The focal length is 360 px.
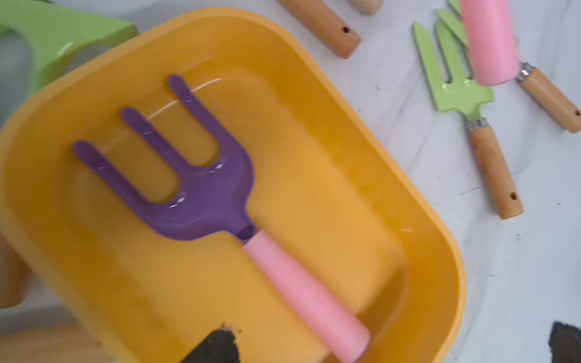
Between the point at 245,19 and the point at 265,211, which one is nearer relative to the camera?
the point at 245,19

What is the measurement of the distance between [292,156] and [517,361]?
25.4 centimetres

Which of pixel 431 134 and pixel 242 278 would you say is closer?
pixel 242 278

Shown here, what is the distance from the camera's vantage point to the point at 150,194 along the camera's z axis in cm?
26.3

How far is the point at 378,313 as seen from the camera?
0.907ft

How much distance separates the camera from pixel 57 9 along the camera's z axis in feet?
0.773

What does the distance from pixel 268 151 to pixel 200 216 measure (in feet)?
0.201

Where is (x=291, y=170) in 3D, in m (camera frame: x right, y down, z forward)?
(0.003, -0.008, 0.281)

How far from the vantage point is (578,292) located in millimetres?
319

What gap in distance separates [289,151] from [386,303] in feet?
0.425

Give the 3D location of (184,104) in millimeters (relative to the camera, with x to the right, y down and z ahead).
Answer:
(-68, -50, 265)

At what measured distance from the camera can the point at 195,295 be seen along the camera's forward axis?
0.856 ft

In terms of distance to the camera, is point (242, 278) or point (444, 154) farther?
point (444, 154)

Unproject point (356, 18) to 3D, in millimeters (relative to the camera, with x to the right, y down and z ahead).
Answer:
(58, -136, 309)

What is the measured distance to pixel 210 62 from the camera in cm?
26.3

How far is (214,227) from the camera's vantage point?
0.843ft

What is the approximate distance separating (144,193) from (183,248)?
0.134 ft

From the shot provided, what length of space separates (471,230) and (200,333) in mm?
221

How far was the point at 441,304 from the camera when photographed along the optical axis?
0.791ft

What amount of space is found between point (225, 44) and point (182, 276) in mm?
141

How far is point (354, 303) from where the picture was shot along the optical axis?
276 mm

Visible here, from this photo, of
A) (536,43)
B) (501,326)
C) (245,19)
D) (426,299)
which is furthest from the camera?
(536,43)

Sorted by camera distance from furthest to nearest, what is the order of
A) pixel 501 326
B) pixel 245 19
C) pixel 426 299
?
pixel 501 326 > pixel 426 299 > pixel 245 19
